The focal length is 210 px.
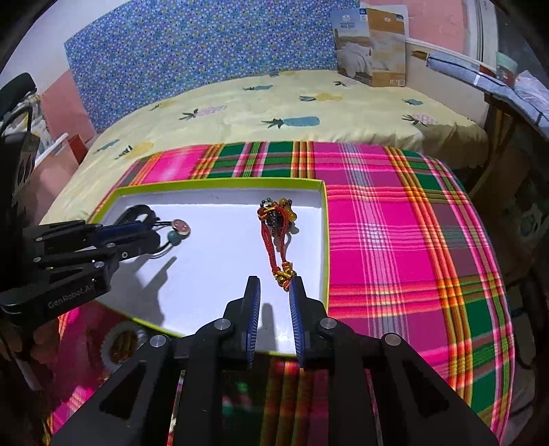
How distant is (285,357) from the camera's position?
126 mm

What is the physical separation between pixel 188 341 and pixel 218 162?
0.881 ft

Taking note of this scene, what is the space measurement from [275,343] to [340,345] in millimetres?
82

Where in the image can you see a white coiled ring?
(120, 343)

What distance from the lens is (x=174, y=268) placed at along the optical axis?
0.181m

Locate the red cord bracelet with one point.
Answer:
(278,237)

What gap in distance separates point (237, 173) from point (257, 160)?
0.116 ft

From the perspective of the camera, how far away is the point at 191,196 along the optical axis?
228 mm

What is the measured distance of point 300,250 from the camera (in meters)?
0.182

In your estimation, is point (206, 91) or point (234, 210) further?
point (206, 91)

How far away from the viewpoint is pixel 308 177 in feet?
0.812

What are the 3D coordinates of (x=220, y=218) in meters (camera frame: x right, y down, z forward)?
(-0.055, -0.012, 0.216)

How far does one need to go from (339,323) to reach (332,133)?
499mm

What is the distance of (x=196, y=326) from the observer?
0.145 metres

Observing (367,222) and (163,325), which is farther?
(367,222)

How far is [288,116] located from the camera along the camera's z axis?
0.585m

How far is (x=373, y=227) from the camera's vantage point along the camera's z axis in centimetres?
18.9

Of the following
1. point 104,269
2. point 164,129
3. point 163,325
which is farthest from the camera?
point 164,129

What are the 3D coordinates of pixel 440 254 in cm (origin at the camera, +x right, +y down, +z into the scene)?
(16.4, 2.3, 15.8)
